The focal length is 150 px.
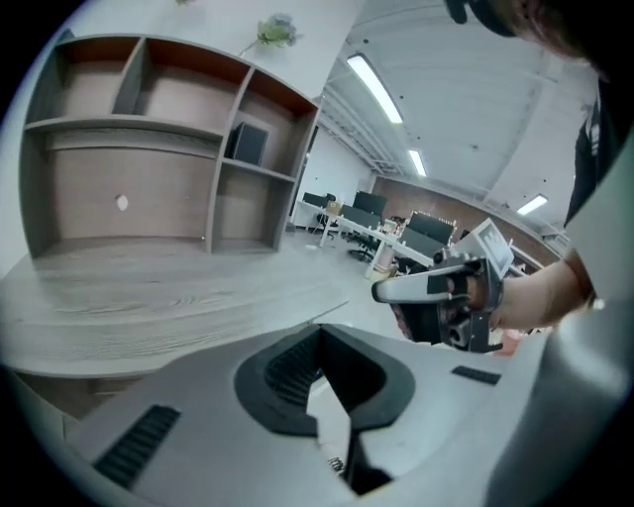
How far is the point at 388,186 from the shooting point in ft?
15.409

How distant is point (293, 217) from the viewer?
11.958ft

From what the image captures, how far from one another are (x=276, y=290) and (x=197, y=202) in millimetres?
397

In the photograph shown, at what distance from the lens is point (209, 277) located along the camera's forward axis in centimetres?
30.0

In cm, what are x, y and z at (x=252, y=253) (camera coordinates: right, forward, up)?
(-22.5, 47.1, -0.3)

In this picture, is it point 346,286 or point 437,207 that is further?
point 437,207

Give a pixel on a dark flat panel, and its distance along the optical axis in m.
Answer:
(248, 145), 0.343 m

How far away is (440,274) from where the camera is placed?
117 mm

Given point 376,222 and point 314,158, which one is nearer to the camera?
point 376,222

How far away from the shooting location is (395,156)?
3444mm

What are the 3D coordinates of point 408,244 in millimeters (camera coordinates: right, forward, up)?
(1279, 1959, 130)

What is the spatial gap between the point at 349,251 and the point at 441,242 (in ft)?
6.757

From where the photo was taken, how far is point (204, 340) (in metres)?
0.177

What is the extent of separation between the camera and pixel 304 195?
3.450 meters

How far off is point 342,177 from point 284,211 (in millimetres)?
4263

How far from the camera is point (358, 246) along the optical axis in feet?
14.199

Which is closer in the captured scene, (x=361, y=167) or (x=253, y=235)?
(x=253, y=235)

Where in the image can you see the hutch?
(139,204)

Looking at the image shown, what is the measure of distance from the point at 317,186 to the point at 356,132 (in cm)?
170.0
